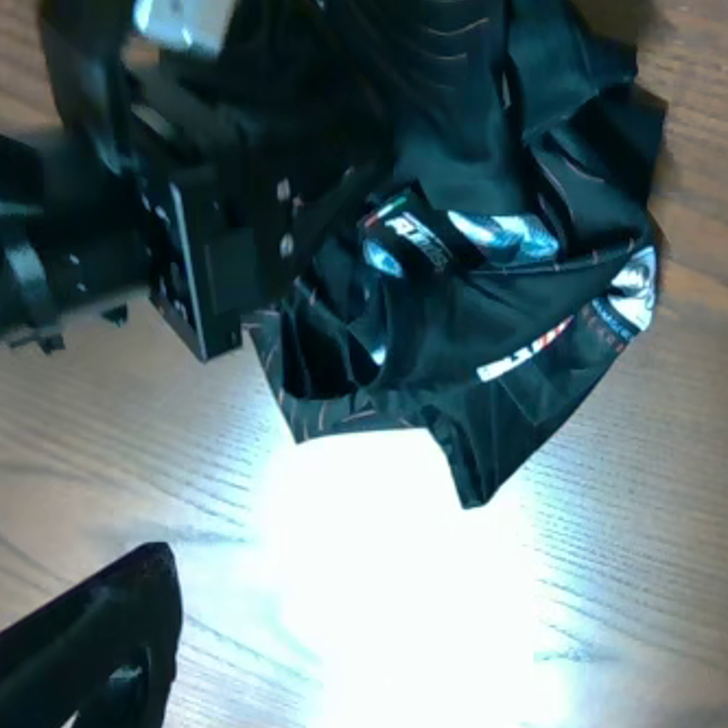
How far does the hand need to go straight ahead to be even with the black fabric near (447,331)? No need to be exact.
=> about 8 inches
